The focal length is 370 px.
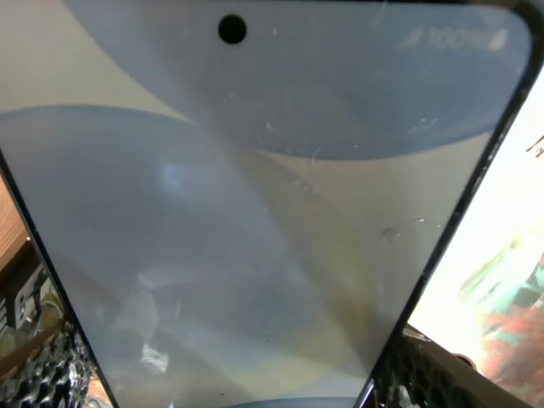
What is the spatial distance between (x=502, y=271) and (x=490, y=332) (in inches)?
13.24

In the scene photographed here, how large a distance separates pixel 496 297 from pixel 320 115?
1.470m

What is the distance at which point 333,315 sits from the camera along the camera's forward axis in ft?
0.253

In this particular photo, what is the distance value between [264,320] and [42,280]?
386 millimetres

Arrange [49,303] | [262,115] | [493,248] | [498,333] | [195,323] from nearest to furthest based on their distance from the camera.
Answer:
[262,115] < [195,323] < [49,303] < [493,248] < [498,333]

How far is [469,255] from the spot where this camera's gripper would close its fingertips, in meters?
1.245

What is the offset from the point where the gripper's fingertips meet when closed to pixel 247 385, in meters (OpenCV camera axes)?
(0.003, 0.011, -0.004)

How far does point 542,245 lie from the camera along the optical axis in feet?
3.702

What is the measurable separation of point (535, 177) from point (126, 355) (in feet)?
3.746

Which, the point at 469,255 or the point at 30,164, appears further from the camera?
the point at 469,255

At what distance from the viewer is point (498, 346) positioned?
1.426 meters

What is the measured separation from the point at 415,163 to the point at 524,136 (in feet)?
3.387

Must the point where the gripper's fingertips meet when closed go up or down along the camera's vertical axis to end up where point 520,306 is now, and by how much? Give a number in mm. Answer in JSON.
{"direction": "down", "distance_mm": 310}

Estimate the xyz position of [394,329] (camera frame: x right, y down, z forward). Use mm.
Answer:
(26, 27, 80)

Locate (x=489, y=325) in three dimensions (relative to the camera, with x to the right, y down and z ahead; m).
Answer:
(0.775, 0.438, 1.383)

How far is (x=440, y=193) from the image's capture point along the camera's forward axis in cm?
6.1

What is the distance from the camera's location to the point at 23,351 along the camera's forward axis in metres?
0.067

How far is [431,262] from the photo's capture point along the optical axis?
0.229 ft

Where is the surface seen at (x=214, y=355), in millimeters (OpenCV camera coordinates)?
(-13, 35, 83)

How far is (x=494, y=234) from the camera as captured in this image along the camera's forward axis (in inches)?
43.74

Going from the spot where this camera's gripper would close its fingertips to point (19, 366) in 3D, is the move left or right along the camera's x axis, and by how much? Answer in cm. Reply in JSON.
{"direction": "left", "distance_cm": 3.6}

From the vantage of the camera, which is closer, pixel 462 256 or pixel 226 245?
pixel 226 245

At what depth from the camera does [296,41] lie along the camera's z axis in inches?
1.88

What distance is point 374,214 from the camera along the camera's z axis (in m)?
0.063

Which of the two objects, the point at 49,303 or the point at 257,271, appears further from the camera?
the point at 49,303

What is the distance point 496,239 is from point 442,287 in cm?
24.1

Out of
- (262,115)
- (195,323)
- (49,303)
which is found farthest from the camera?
(49,303)
